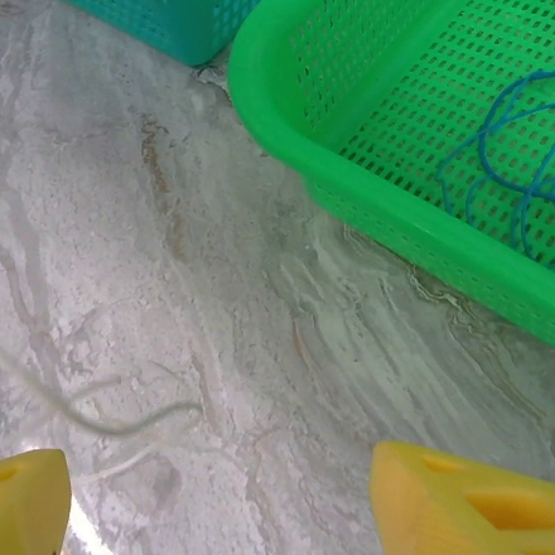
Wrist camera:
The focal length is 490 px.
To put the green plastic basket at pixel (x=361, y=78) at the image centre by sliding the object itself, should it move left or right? left
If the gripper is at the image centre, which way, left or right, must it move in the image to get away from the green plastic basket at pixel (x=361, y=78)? left
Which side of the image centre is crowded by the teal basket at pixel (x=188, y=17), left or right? left
